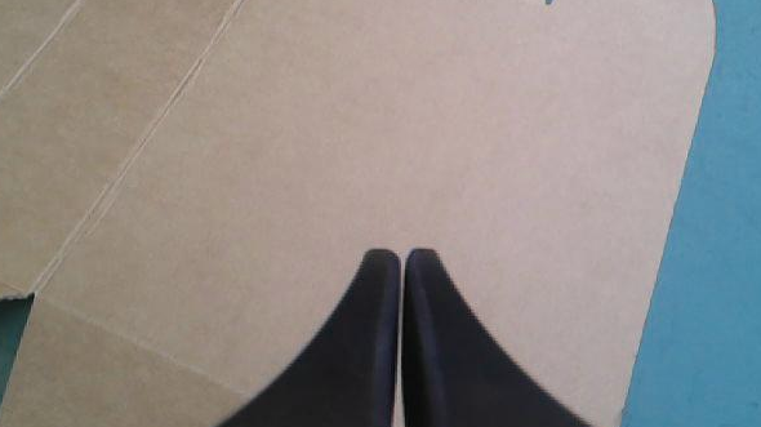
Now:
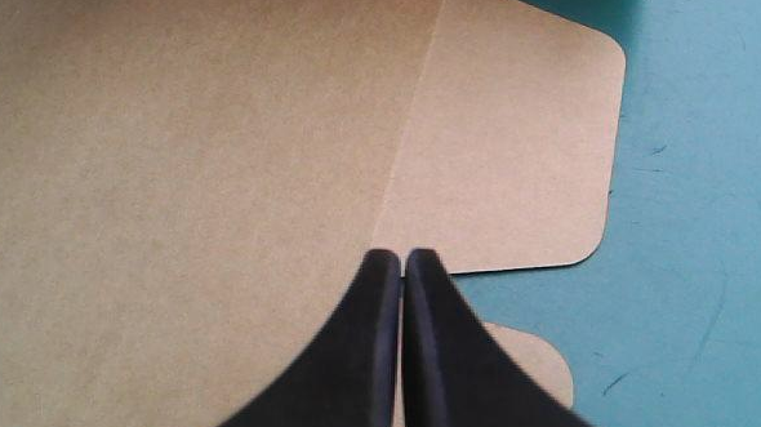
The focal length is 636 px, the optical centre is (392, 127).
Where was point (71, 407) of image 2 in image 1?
out of view
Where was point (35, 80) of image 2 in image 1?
out of view
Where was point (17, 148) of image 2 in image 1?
out of view
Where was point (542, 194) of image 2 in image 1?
hidden
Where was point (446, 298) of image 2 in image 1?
on the gripper
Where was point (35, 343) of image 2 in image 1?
out of view
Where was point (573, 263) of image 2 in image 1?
hidden
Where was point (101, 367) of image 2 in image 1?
out of view
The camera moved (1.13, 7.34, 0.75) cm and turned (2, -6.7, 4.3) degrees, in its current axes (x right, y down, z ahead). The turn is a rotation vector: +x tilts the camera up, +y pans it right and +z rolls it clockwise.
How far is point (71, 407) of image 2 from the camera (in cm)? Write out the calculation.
In image 1: out of view, so can't triangulate
Depth ≈ 27.7 cm
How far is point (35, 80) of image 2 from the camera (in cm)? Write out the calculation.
In image 1: out of view, so can't triangulate
Depth ≈ 37.1 cm
